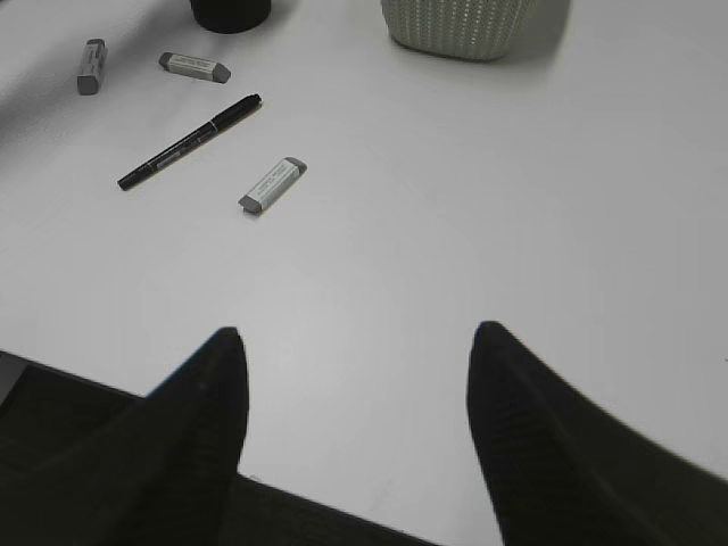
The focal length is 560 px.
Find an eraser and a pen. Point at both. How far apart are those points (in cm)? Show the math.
Eraser: pixel (193, 67), depth ~ 50.4 cm
Pen: pixel (243, 107), depth ~ 48.0 cm
Offset in the image plane ~ 6.5 cm
Depth offset = 50.4 - 48.0 = 2.4 cm
Distance = sqrt(offset in the image plane**2 + depth offset**2) = sqrt(6.5**2 + 2.4**2) = 6.9 cm
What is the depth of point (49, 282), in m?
0.40
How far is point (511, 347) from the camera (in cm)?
10.5
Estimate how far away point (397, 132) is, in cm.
47.0
